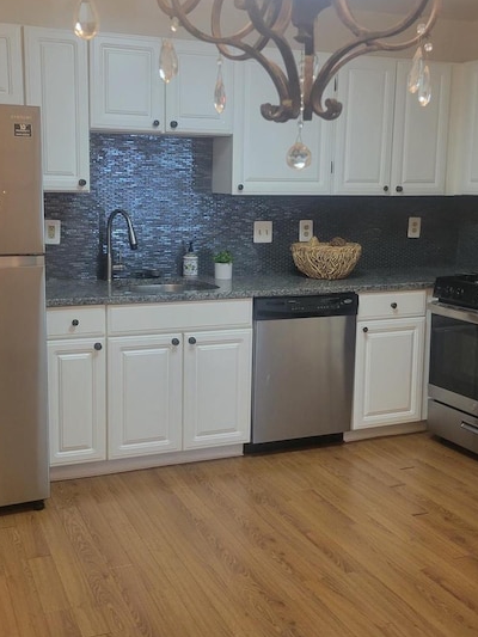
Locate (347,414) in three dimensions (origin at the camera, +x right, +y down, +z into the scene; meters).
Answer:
(0.58, 0.52, 3.97)

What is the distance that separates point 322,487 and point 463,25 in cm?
302

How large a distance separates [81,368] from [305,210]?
172 cm

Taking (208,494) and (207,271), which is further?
(207,271)

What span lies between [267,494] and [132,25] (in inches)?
95.9

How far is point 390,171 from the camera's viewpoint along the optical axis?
415 centimetres

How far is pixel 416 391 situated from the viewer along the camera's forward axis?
413 centimetres

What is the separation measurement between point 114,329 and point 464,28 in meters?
2.99

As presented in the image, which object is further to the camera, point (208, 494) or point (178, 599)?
point (208, 494)

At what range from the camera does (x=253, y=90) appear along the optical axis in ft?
12.3

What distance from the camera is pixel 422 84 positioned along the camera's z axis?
1.62 metres

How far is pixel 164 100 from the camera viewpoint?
3.53 metres

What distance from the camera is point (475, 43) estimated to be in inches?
180

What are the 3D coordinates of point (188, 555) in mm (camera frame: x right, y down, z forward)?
(-195, 903, 2792)

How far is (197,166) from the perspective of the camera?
398 centimetres

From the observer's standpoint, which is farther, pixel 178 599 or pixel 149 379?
pixel 149 379

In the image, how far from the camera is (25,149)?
2.90m

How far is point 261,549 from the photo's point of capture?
9.34 feet

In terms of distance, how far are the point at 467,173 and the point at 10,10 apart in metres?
2.61

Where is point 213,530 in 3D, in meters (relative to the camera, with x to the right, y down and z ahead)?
(-0.11, 0.87, 3.00)

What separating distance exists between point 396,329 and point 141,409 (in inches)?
58.2

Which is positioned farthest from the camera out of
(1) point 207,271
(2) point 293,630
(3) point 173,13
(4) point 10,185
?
(1) point 207,271

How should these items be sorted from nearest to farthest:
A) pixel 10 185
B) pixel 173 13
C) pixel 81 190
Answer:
pixel 173 13 < pixel 10 185 < pixel 81 190
